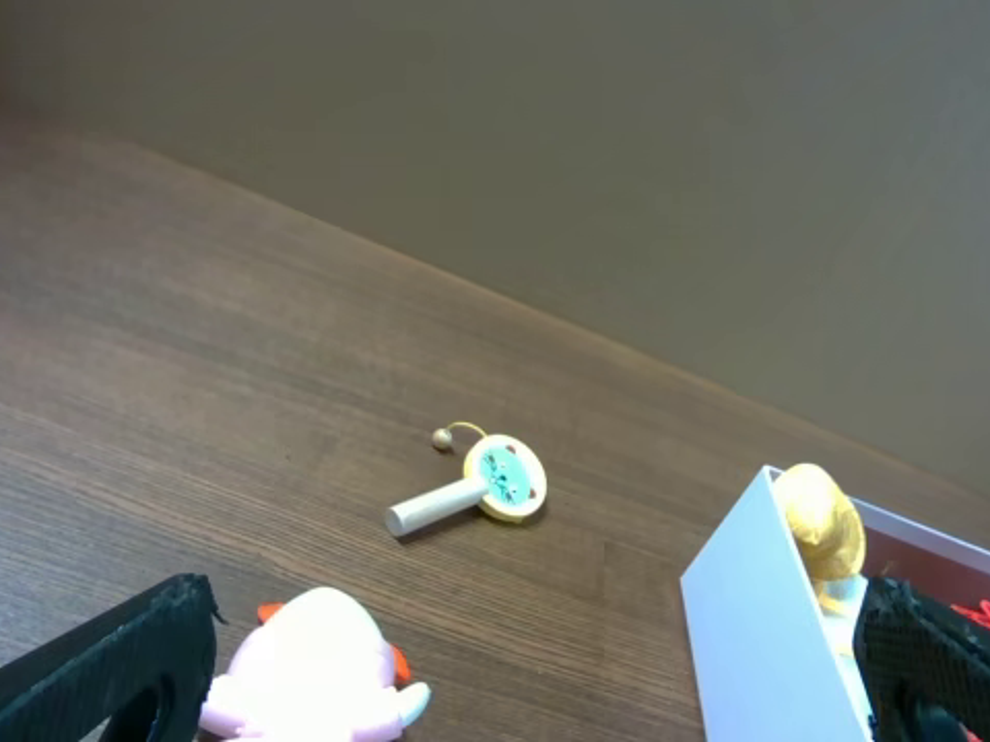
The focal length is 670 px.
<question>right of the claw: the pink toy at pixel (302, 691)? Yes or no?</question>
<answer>No</answer>
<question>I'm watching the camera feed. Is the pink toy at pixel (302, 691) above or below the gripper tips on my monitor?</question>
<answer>Below</answer>
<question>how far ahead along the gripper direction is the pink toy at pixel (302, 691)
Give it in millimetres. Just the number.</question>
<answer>71</answer>
